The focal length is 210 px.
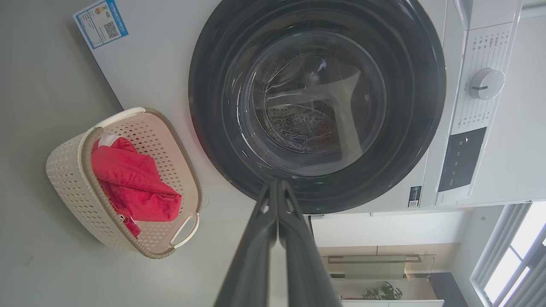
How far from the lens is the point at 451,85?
1.214 feet

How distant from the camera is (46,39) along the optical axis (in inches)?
13.16

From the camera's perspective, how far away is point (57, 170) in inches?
10.98

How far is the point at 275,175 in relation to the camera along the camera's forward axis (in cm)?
48.5
